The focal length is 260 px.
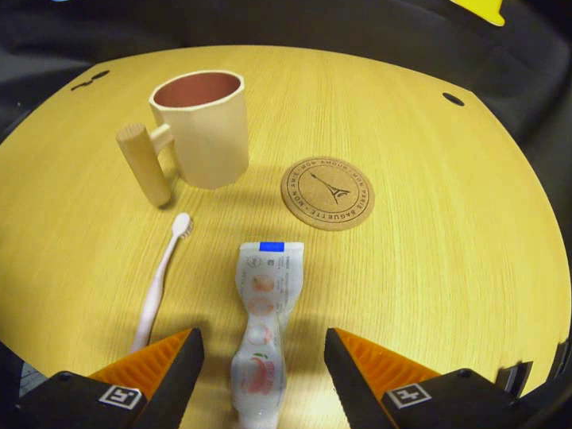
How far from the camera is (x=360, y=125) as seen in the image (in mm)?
321

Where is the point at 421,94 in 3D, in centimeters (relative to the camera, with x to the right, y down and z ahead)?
(27.1, -26.6, 40.2)

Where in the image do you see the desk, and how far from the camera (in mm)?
(451, 281), 200 mm

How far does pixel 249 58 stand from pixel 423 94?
0.367 meters

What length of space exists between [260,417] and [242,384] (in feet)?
0.105

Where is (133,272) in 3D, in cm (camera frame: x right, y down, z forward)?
(-13.5, 5.8, 19.4)

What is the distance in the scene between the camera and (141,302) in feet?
0.588

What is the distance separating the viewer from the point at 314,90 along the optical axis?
0.371 metres

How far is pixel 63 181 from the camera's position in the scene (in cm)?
25.8

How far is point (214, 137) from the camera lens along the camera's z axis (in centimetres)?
19.5

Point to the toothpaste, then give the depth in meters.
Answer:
(263,334), 0.150 meters

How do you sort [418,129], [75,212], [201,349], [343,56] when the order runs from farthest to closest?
[343,56]
[418,129]
[75,212]
[201,349]

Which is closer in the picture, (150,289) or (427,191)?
(150,289)

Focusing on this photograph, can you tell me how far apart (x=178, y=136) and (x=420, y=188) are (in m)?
0.253

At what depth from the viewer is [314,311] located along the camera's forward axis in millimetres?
186

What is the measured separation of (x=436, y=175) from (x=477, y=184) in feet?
0.240

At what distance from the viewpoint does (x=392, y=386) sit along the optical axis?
0.076 m

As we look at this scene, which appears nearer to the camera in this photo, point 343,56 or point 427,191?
point 427,191

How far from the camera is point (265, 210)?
0.781 feet
